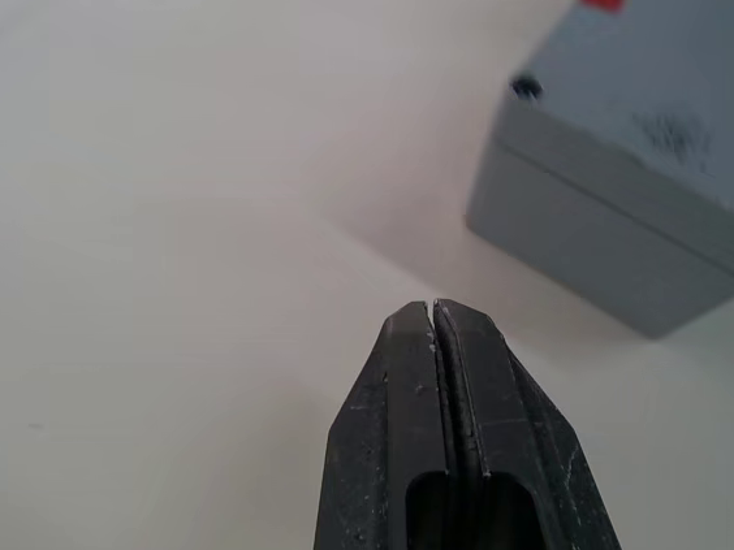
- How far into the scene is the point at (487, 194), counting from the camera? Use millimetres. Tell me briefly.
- The distance between the lens and the point at (487, 194) is 155mm.
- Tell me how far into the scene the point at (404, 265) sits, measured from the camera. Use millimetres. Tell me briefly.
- The point at (404, 265) is at a depth of 173mm.
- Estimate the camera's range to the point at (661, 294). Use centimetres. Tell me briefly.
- In camera coordinates, the point at (661, 294) has a depth of 14.5cm.
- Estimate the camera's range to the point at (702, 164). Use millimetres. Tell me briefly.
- The point at (702, 164) has a depth from the camera of 115mm.
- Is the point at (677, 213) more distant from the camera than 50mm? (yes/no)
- yes
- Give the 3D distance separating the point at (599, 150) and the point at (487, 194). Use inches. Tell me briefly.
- The point at (599, 150) and the point at (487, 194) sit about 1.6in from each other.
